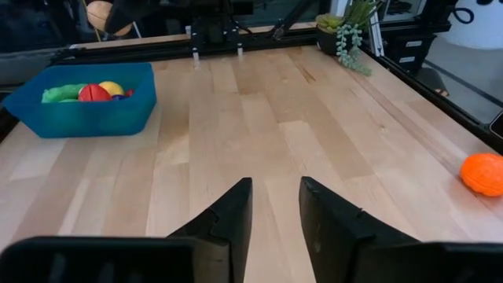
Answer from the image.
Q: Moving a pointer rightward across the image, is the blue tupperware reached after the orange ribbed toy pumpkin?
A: no
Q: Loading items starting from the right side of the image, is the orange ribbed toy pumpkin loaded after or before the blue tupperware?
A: before
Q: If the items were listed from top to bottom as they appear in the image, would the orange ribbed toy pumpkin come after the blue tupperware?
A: yes
